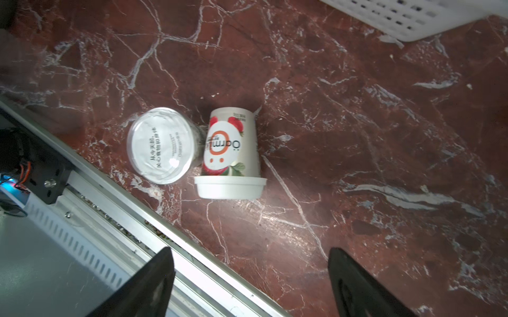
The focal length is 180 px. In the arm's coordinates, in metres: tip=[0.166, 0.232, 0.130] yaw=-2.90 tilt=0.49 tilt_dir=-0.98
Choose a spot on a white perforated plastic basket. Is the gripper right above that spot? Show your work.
White perforated plastic basket: pixel (410, 20)
Going straight down, the gripper lands at: (269, 200)
Gap right in the image ≈ 0.116 m
Gap up in the image ≈ 0.153 m
Image right, in the arm's axes = (cos(yaw), sin(yaw)) = (cos(-2.90), sin(-2.90)) = (-0.971, -0.239)
Image up, in the arm's axes = (-sin(yaw), cos(yaw)) = (0.239, -0.971)
Move = gap right × image right + gap up × image up = 0.116 × (-0.971, -0.239) + 0.153 × (0.239, -0.971) = (-0.076, -0.176) m
Target = tip + move = (0.166, 0.232) + (-0.076, -0.176) = (0.090, 0.056) m
Length of the move = √((-0.076)² + (-0.176)²) = 0.192 m
Lined up (within 0.02 m)? 0.192 ≥ 0.02, so no
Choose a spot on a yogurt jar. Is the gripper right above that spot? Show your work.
Yogurt jar: pixel (164, 139)
Going straight down, the gripper lands at: (269, 200)
Gap right in the image ≈ -0.100 m
Gap up in the image ≈ 0.065 m
Image right, in the arm's axes = (cos(yaw), sin(yaw)) = (cos(-2.90), sin(-2.90)) = (-0.971, -0.239)
Image up, in the arm's axes = (-sin(yaw), cos(yaw)) = (0.239, -0.971)
Move = gap right × image right + gap up × image up = -0.100 × (-0.971, -0.239) + 0.065 × (0.239, -0.971) = (0.113, -0.039) m
Target = tip + move = (0.166, 0.232) + (0.113, -0.039) = (0.279, 0.193) m
Length of the move = √(0.113² + (-0.039)²) = 0.120 m
Lined up (within 0.02 m)? 0.120 ≥ 0.02, so no
